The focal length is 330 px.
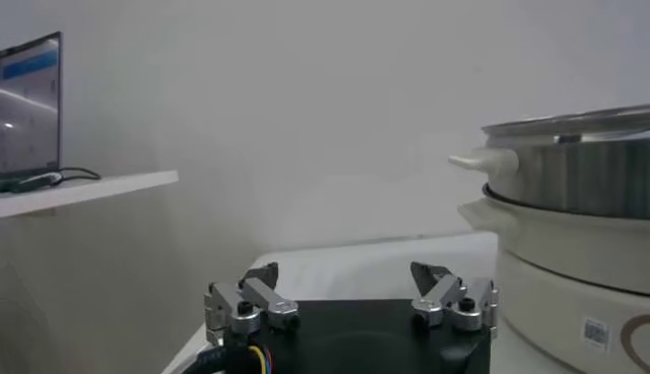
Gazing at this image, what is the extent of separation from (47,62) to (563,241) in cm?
75.2

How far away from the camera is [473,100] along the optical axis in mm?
647

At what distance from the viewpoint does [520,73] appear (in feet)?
2.068

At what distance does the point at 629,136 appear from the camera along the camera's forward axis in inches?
8.54

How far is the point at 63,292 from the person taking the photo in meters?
0.823

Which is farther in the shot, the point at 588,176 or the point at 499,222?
the point at 499,222

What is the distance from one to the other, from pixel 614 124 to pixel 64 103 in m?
0.953

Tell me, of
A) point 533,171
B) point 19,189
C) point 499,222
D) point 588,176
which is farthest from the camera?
point 19,189

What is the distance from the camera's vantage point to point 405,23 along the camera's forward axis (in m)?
0.637

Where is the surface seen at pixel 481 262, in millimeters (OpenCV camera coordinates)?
(253, 119, 546)

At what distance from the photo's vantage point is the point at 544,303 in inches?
11.19

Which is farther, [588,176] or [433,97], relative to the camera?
[433,97]

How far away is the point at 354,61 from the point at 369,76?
4.1 centimetres

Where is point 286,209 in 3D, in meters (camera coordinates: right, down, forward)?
(-0.089, 0.043, 0.724)

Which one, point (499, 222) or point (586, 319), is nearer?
point (586, 319)

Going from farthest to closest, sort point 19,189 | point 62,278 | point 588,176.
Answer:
point 62,278 > point 19,189 > point 588,176

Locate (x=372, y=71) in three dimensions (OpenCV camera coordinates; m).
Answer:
(0.087, -0.234, 0.658)

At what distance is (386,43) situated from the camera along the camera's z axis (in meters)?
0.647

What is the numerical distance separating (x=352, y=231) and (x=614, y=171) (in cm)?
52.1

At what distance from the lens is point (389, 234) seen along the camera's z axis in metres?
0.708

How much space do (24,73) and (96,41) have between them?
7.15 inches

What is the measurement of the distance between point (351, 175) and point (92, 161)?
0.591 meters

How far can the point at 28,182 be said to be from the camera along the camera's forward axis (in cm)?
39.9
